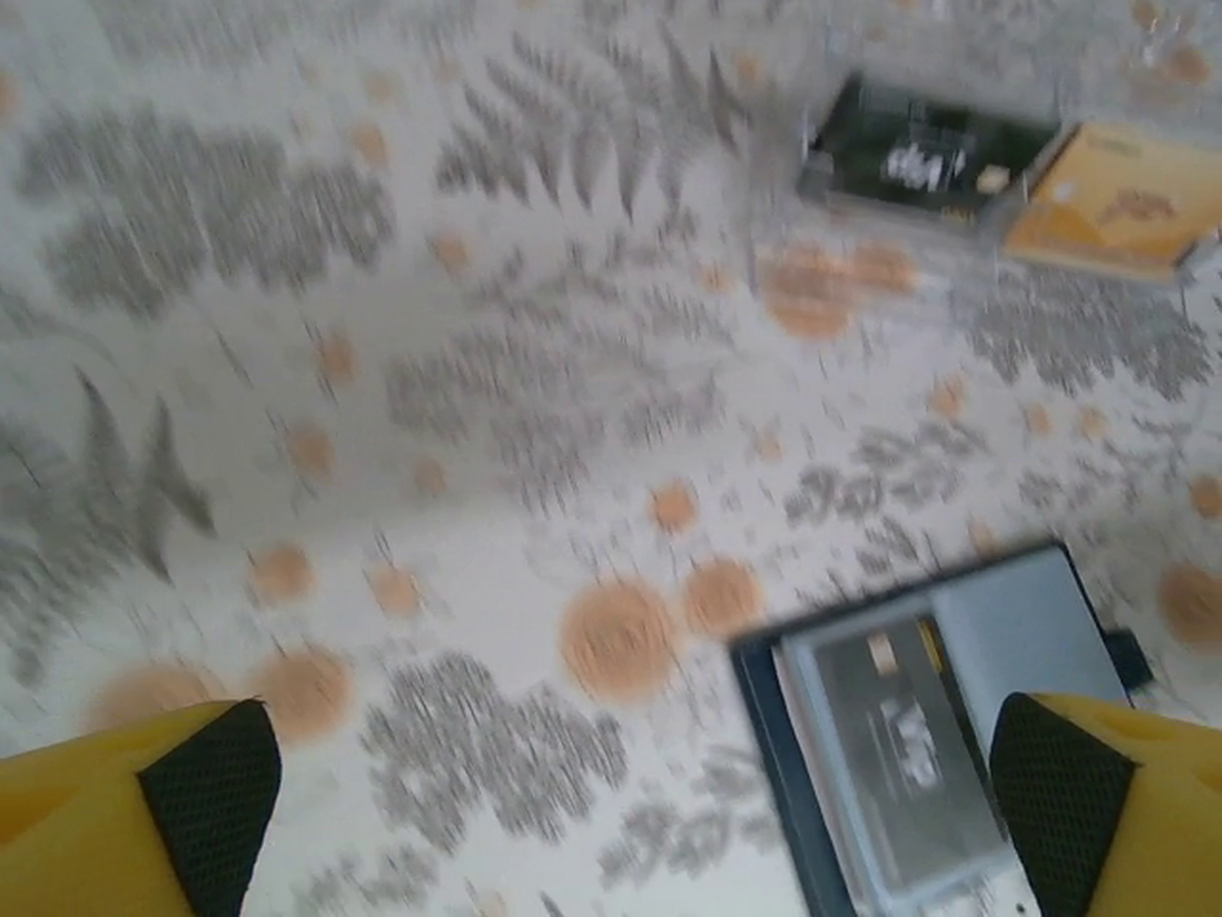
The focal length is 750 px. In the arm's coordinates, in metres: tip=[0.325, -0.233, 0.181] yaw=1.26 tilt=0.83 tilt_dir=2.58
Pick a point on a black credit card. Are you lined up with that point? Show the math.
Black credit card: pixel (905, 734)
Spot straight below the gripper: (500, 729)
Gap right in the image ≈ 0.143 m
Gap up in the image ≈ -0.003 m
Image right, in the arm's axes = (cos(yaw), sin(yaw)) = (cos(1.26), sin(1.26)) = (0.306, 0.952)
Image up, in the arm's axes = (-sin(yaw), cos(yaw)) = (-0.952, 0.306)
Move = gap right × image right + gap up × image up = 0.143 × (0.306, 0.952) + (-0.003) × (-0.952, 0.306) = (0.047, 0.135) m
Goal = tip + move = (0.325, -0.233) + (0.047, 0.135) = (0.372, -0.098) m
Distance to move = √(0.047² + 0.135²) = 0.143 m
Lined up (within 0.02 m)? 0.143 ≥ 0.02, so no
